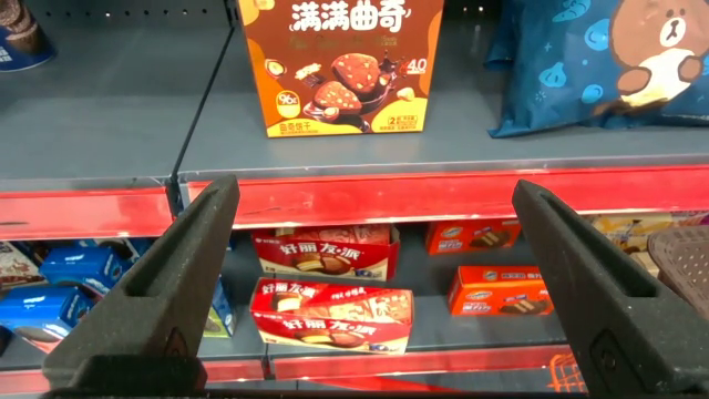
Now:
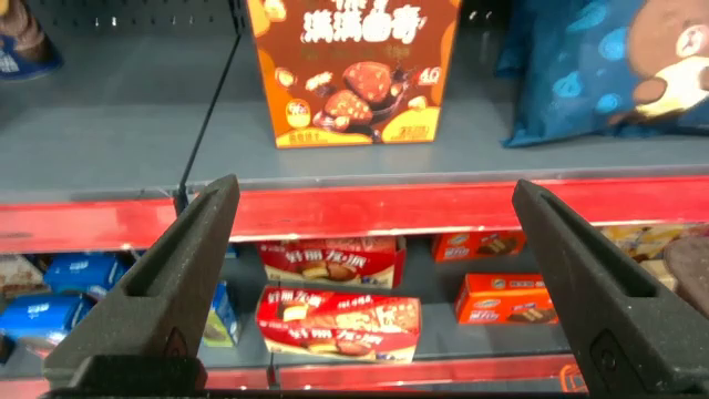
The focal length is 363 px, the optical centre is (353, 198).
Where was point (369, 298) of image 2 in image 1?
[362, 290]
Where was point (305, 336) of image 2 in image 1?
[299, 326]
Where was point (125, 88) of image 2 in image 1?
[119, 79]
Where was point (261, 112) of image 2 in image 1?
[253, 103]
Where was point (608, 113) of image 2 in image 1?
[594, 103]
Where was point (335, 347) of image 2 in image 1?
[328, 338]
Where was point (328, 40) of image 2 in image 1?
[316, 29]
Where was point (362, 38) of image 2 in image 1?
[350, 27]
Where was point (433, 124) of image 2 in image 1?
[422, 114]
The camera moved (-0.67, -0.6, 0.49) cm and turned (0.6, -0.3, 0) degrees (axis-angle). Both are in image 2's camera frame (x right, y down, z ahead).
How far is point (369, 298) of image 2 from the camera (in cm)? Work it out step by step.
Match in image 1: (362, 290)
Lens distortion: small
Corrected for the turn = (362, 290) rotated by (-0.6, 0.3, 0) degrees = (364, 294)
Disparity in x = 364 − 369 = -5 px, too small to triangulate
Depth ≈ 55.3 cm
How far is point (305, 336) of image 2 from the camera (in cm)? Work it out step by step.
Match in image 1: (299, 326)
Lens distortion: small
Corrected for the turn = (299, 326) rotated by (-0.6, 0.3, 0) degrees = (301, 330)
Disparity in y = 330 − 336 = -6 px, too small to triangulate
Depth ≈ 55.3 cm
